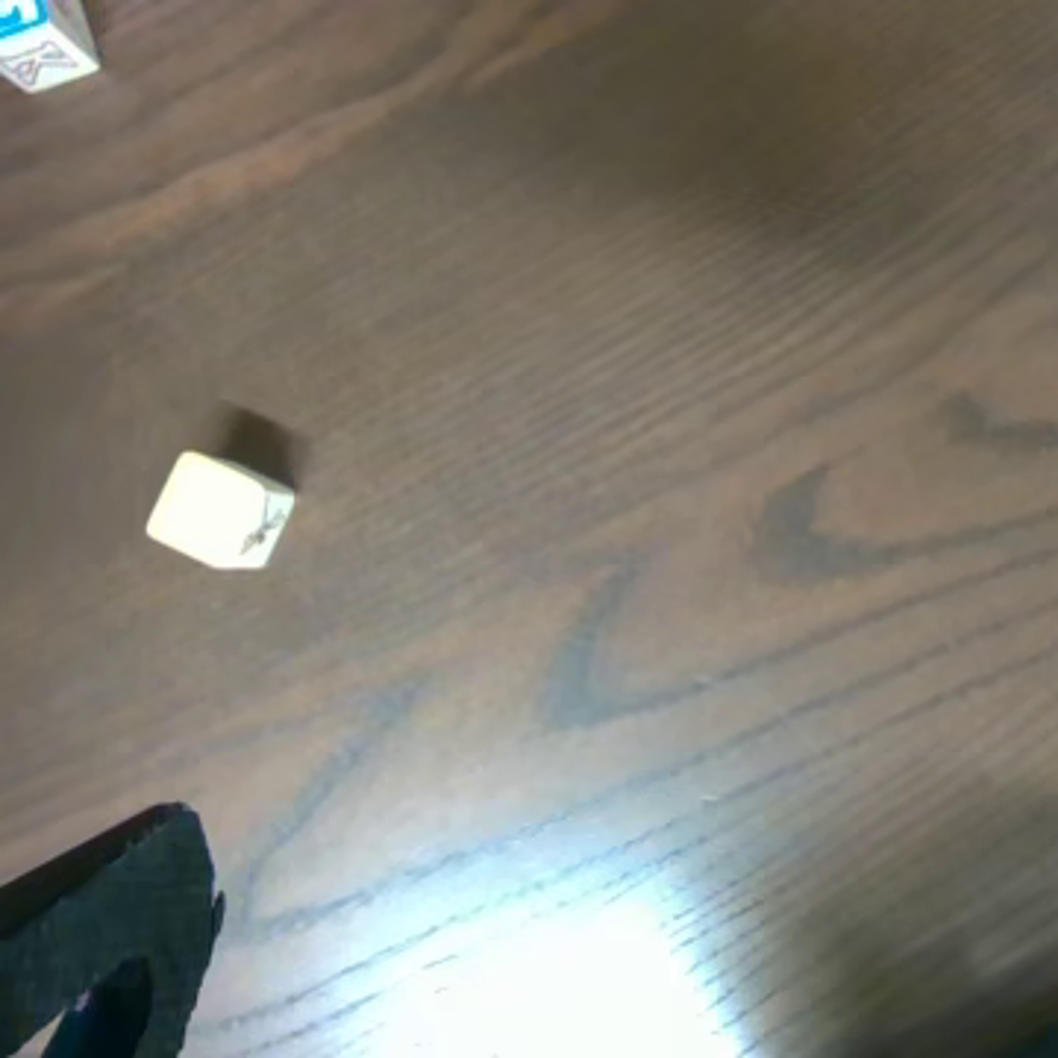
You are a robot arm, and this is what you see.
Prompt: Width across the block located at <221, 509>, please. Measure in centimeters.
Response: 4.0 centimeters

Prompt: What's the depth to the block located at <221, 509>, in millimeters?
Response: 306 millimeters

